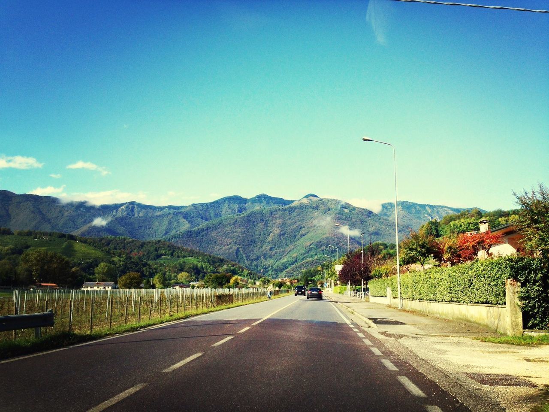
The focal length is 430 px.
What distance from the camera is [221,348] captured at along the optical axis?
10039 millimetres

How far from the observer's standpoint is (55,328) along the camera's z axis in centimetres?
2080

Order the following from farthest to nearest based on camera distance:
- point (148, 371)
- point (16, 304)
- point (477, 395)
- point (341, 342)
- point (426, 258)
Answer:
1. point (426, 258)
2. point (16, 304)
3. point (341, 342)
4. point (148, 371)
5. point (477, 395)

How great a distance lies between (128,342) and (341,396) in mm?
7614

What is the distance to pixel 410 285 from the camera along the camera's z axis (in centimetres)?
2958

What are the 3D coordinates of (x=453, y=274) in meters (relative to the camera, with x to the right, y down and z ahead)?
(8.09, 3.10, 19.61)

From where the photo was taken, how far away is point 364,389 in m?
6.17

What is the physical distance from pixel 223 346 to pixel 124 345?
2.59m

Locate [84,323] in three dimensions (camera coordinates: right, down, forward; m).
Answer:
(-11.34, 7.00, 25.81)

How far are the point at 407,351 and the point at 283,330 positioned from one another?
5.39 m

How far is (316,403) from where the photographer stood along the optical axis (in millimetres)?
5320

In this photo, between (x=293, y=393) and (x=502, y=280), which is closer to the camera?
(x=293, y=393)

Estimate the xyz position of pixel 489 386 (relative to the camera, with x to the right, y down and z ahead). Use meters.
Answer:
(3.31, 2.78, 6.67)

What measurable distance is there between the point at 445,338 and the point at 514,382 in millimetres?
6664

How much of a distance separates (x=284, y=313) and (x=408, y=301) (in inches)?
417

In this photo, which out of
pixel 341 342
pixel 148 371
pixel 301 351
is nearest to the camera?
pixel 148 371

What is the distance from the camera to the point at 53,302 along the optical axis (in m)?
36.4

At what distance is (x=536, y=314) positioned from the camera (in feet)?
42.1

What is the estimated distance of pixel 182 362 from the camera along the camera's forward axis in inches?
318

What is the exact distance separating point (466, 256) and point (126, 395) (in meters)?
34.4

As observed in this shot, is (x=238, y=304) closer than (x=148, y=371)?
No

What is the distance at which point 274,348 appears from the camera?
1034cm

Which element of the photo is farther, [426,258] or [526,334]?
[426,258]
